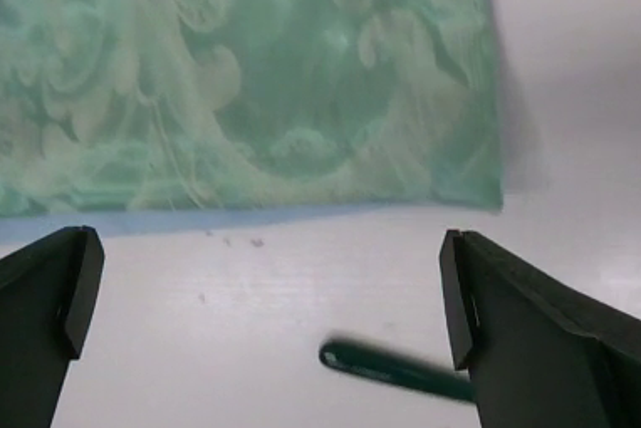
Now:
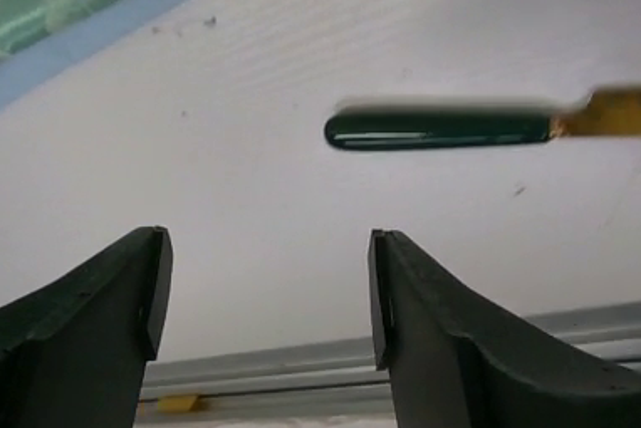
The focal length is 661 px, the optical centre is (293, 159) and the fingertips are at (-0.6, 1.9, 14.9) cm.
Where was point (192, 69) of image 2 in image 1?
[226, 271]
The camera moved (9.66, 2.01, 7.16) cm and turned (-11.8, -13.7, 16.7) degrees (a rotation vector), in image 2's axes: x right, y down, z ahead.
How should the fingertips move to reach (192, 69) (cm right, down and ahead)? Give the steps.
Match in image 1: (226, 271)
Lens distortion: small
Corrected for the turn = (226, 271) rotated by (11.8, 13.7, -16.7) degrees = (398, 127)
Parallax in x = 398 - 192 = 206 px
Pixels from centre = 398 - 293 = 105 px
Depth = (focal length × move right - pixels from centre × move ahead) / parallax = (661 × 9.66 - 105 × 7.16) / 206 = (6385.26 - 751.8) / 206 = 5633.46 / 206 = 27.3 cm
Right of the camera = (x - centre x) × depth / focal length = (192 - 293) × 27.3 / 661 = -4.2 cm
Down from the camera = (y - centre y) × depth / focal length = (69 - 159) × 27.3 / 661 = -3.7 cm
From the fingertips = (right, down, depth) - fingertips = (-4.2, -3.7, 27.3) - (-0.6, 1.9, 14.9) = (-3.6, -5.6, 12.4) cm
Is that point where the fingertips would close? no
